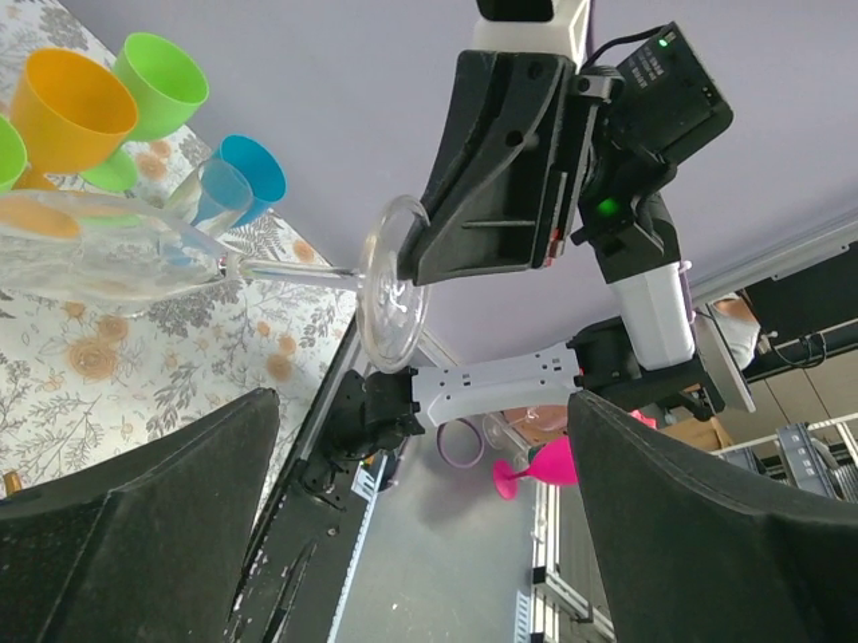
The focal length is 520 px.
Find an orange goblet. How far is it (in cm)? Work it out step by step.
Pixel: (70, 141)
Endpoints: (73, 52), (73, 173)
Apparent size = 173 - 52 = 121 px
Physical size ≈ 10.1 cm
Depth = focal length · physical size / apparent size = 520 · 10.1 / 121 = 43.4 cm
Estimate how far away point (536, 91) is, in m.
0.23
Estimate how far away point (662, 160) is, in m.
0.33
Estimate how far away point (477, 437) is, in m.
0.97
